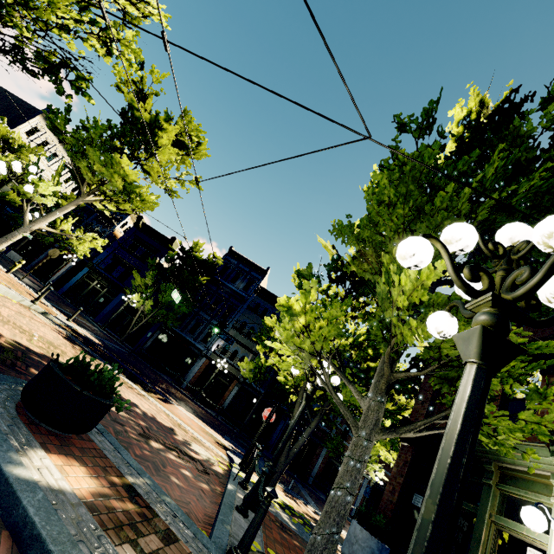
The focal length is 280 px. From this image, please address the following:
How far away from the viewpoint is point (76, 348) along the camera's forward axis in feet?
32.1

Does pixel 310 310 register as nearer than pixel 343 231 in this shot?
Yes

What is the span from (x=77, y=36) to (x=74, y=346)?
9.54 m

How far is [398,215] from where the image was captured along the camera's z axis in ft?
15.6

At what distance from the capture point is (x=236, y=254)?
3142 cm

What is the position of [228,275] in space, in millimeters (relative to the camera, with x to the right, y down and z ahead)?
(-5349, -142, 30297)

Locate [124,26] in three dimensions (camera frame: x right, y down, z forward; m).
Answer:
(-4.59, -7.53, 8.33)

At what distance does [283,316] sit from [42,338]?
7.45 m

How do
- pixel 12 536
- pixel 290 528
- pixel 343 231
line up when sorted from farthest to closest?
pixel 290 528 → pixel 343 231 → pixel 12 536

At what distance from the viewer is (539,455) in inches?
194

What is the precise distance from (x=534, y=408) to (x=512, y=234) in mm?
2669

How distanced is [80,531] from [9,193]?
30434 mm

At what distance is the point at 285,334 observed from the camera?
483 centimetres

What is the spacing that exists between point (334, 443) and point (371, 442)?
19076 millimetres

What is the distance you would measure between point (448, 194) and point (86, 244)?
47.4ft

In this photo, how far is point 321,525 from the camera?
376 cm

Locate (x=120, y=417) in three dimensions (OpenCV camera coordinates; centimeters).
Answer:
(-345, 311, 612)

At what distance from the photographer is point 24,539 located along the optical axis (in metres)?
2.00

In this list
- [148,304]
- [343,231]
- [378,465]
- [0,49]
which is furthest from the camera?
[148,304]

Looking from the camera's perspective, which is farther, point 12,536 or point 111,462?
point 111,462

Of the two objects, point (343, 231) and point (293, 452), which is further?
point (293, 452)

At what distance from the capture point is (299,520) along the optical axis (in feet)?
25.6

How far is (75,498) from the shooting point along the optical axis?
8.47 ft
